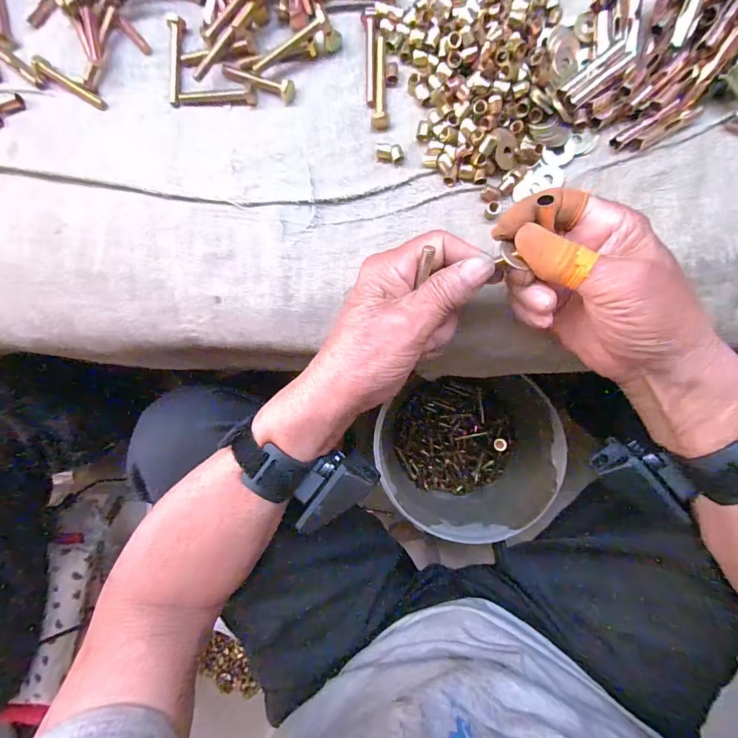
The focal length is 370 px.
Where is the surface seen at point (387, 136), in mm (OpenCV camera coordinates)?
(14, -179, 289)

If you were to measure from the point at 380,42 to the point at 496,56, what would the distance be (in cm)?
8.9

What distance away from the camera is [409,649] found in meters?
0.321

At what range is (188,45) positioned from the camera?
12.14 inches

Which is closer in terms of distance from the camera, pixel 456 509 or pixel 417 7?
pixel 417 7

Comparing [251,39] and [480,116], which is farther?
[251,39]

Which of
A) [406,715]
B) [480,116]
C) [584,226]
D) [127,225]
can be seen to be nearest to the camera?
[584,226]

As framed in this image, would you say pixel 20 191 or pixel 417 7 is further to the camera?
pixel 20 191

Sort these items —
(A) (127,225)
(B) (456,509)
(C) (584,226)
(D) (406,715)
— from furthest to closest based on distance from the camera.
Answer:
(B) (456,509) → (A) (127,225) → (D) (406,715) → (C) (584,226)

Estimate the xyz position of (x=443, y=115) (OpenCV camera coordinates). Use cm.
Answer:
(5.5, -18.6, 27.5)

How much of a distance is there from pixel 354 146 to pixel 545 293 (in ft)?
0.618

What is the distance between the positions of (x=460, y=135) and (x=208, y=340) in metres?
0.246

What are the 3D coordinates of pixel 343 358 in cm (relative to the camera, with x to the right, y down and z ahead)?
(-1.5, -0.6, 21.8)

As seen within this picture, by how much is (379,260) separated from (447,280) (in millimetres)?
40

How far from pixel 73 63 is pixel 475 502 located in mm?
791

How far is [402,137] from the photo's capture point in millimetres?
286

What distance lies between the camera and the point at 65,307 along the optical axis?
0.301 meters

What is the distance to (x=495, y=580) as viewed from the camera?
0.417 meters

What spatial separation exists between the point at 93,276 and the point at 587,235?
0.348 metres

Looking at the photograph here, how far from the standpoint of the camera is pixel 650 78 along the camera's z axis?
253 mm

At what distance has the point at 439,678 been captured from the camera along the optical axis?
0.839 ft

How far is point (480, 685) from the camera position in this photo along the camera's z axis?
266mm

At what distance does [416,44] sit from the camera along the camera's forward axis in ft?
0.910
